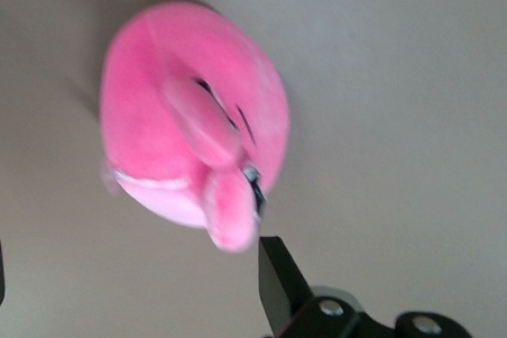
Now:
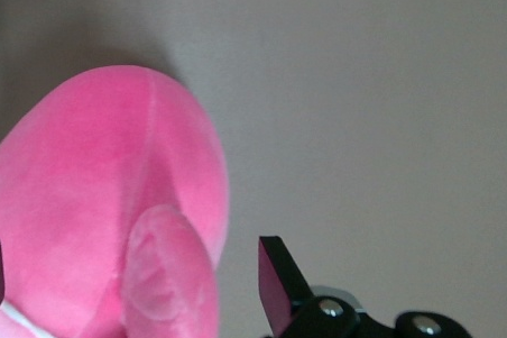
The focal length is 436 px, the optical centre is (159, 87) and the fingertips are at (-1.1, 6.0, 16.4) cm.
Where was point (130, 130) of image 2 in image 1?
[146, 55]
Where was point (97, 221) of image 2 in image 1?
[153, 112]
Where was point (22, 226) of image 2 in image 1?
[124, 138]
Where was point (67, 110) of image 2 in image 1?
[113, 69]
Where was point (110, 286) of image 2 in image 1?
[181, 140]
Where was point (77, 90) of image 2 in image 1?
[113, 55]
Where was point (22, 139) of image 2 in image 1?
[103, 100]
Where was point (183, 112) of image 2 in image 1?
[174, 22]
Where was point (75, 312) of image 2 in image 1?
[174, 164]
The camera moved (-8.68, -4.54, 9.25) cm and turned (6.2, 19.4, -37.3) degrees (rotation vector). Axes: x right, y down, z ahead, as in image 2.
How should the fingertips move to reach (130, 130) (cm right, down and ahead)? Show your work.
Match in image 1: (146, 55)
Lens distortion: small
With the camera's turn undone = (146, 55) rotated by (-6.2, -19.4, 37.3) degrees = (11, 49)
Shift in x = 11 - 130 = -119 px
Pixels from centre = 11 - 159 = -148 px
Depth = (focal length * move right - pixels from centre * move ahead) / shift = (436 * (-8.68) - (-148) * 9.25) / (-119) = (-3784.48 - (-1369)) / (-119) = -2415.48 / (-119) = 20.3 cm
Right of the camera = (x - centre x) * depth / focal length = (130 - 159) * 20.3 / 436 = -1.4 cm
Down from the camera = (y - centre y) * depth / focal length = (130 - 87) * 20.3 / 436 = 2.0 cm
From the fingertips = (right, down, depth) - fingertips = (-1.4, 2.0, 20.3) - (-1.1, 6.0, 16.4) = (-0.3, -4.0, 3.9) cm
Between the fingers? no
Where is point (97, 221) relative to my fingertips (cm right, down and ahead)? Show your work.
Match in image 1: (153, 112)
Lens distortion: small
With the camera's turn undone = (153, 112) rotated by (-6.2, -19.4, 37.3) degrees = (-23, 101)
Shift in x = -23 - 97 = -120 px
Pixels from centre = -23 - 159 = -182 px
Depth = (focal length * move right - pixels from centre * move ahead) / shift = (436 * (-8.68) - (-182) * 9.25) / (-120) = (-3784.48 - (-1683.5)) / (-120) = -2100.98 / (-120) = 17.5 cm
Right of the camera = (x - centre x) * depth / focal length = (97 - 159) * 17.5 / 436 = -2.5 cm
Down from the camera = (y - centre y) * depth / focal length = (221 - 87) * 17.5 / 436 = 5.4 cm
From the fingertips = (right, down, depth) - fingertips = (-2.5, 5.4, 17.5) - (-1.1, 6.0, 16.4) = (-1.4, -0.6, 1.1) cm
Between the fingers? maybe
